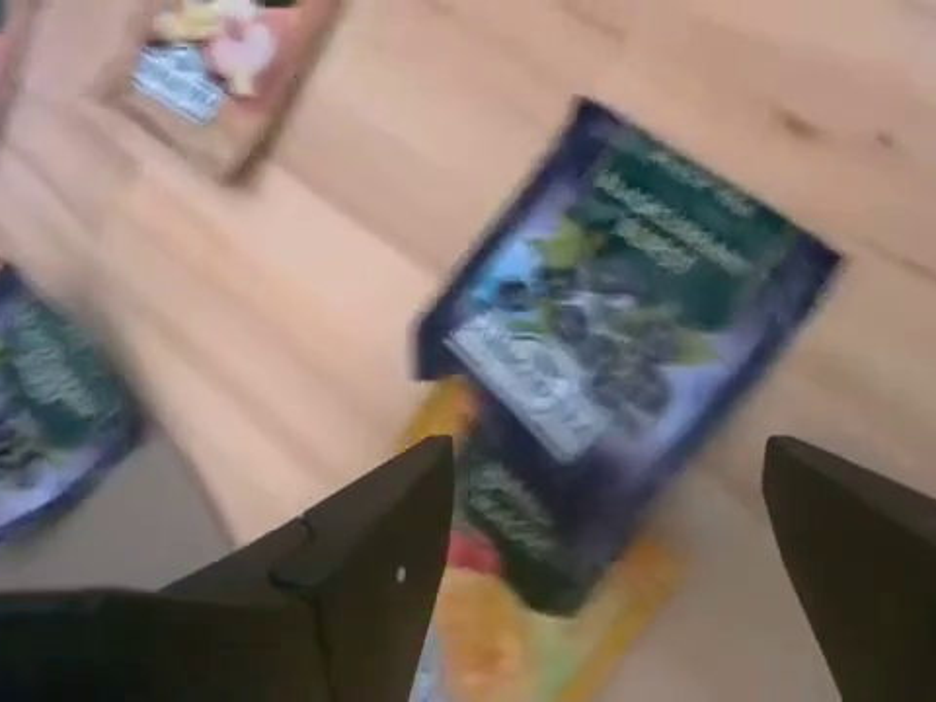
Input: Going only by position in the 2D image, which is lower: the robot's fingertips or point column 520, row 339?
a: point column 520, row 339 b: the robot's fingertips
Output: b
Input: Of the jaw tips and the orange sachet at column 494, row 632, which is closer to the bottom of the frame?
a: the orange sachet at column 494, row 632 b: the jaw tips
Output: a
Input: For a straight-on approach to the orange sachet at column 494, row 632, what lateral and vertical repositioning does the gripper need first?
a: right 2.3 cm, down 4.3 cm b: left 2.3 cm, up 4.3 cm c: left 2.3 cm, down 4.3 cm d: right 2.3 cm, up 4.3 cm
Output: c
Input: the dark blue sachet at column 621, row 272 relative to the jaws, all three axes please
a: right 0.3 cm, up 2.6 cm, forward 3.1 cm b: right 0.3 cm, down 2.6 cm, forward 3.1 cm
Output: a
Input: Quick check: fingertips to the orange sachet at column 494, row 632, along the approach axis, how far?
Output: 0.5 cm
